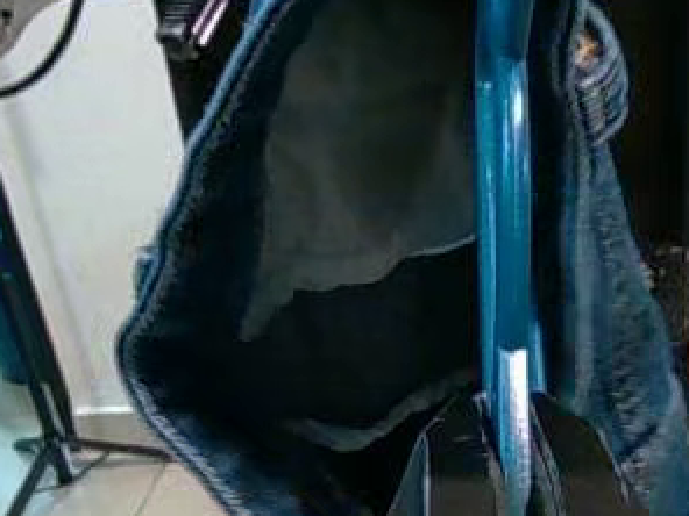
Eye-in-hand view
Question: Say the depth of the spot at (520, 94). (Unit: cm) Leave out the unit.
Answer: 10.4

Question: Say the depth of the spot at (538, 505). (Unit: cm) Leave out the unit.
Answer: 8.2

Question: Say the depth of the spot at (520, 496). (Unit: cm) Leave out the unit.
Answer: 8.4

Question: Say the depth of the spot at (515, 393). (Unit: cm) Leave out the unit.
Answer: 9.2

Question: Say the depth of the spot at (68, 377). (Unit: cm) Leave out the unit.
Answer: 164.4

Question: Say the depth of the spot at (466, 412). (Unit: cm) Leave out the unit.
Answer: 9.1

